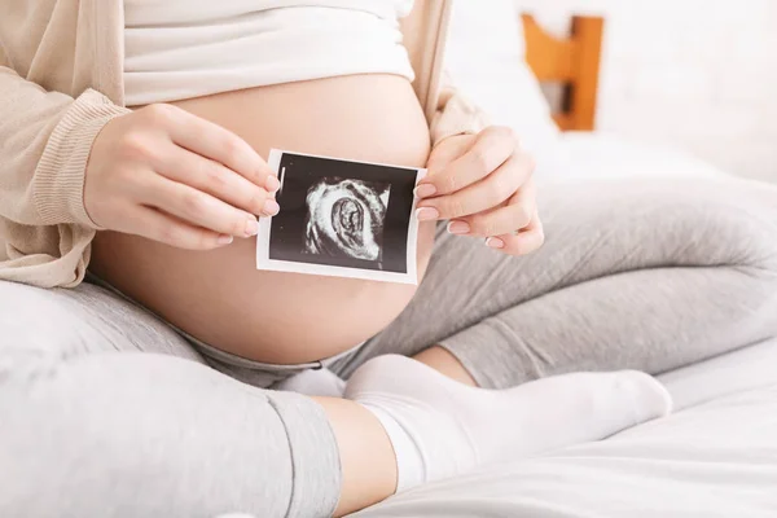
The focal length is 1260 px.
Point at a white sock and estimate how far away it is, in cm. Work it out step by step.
Location: (495, 417)
Endpoints: (345, 396), (668, 407)
Apparent size = √((668 - 345)² + (407 - 396)²) = 323 px
Actual size ≈ 23.2 cm
Distance = focal length × actual size / apparent size = 1260 × 23.2 / 323 = 90.5 cm
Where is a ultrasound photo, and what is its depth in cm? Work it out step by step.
Location: (341, 219)
Endpoints: (263, 218), (417, 227)
Apparent size = √((417 - 263)² + (227 - 218)²) = 154 px
Actual size ≈ 10.4 cm
Distance = focal length × actual size / apparent size = 1260 × 10.4 / 154 = 85.1 cm
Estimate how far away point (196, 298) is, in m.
0.864
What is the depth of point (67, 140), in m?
0.790
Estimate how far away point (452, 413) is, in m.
0.892
